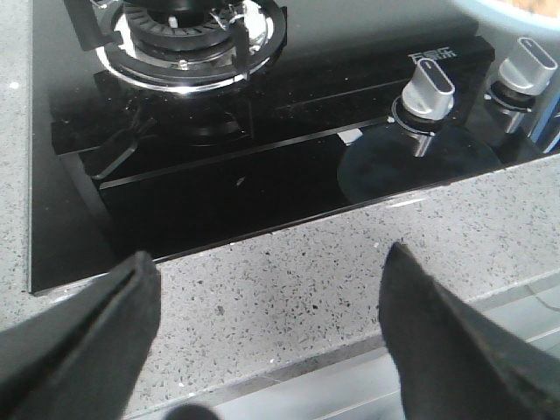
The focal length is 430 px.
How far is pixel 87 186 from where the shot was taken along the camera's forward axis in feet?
1.039

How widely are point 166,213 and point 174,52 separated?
0.162 meters

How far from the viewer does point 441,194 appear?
324mm

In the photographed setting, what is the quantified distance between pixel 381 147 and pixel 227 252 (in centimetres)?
15.1

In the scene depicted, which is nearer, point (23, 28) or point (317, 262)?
point (317, 262)

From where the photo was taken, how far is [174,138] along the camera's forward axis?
348mm

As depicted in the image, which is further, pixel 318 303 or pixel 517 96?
pixel 517 96

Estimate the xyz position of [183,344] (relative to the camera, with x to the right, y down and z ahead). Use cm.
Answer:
(-5.7, 9.0, 25.3)

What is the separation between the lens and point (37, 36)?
43.0 centimetres

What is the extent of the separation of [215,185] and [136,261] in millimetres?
221

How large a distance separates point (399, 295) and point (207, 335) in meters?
0.178

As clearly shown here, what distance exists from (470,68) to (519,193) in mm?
144

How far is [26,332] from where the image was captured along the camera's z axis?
0.071 meters

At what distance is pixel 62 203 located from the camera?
30.8 centimetres

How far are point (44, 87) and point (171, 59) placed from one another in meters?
0.115

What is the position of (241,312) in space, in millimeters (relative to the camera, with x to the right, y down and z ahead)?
(-24, 76, 266)

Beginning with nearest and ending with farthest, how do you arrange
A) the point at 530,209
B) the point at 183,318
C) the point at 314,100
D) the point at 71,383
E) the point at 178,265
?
1. the point at 71,383
2. the point at 183,318
3. the point at 178,265
4. the point at 530,209
5. the point at 314,100

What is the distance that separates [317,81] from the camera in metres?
0.395

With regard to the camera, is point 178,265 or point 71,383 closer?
point 71,383

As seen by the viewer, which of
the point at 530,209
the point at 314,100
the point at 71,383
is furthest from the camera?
the point at 314,100

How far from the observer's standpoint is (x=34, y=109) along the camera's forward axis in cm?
36.6

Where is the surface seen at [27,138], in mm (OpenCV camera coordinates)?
(-205, -42, 350)

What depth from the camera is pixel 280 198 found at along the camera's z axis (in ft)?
1.035
